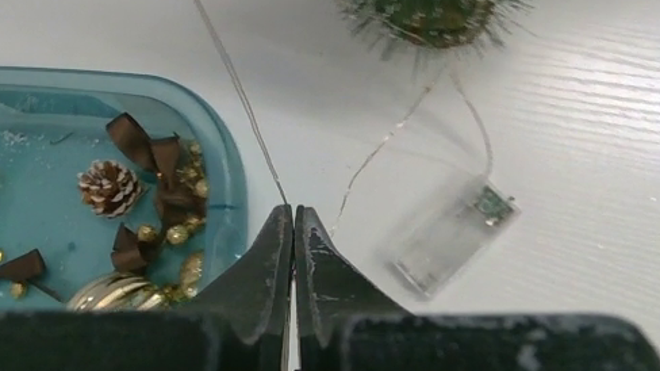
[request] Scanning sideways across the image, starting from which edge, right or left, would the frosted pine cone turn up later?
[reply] Right.
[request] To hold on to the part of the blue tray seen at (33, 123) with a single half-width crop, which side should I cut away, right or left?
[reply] Right.
